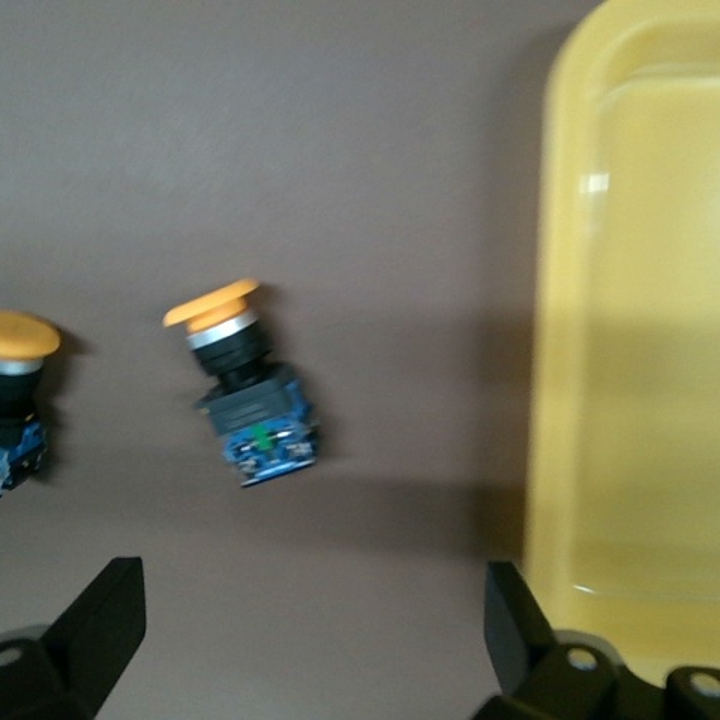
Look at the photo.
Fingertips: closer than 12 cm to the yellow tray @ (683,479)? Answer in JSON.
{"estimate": false}
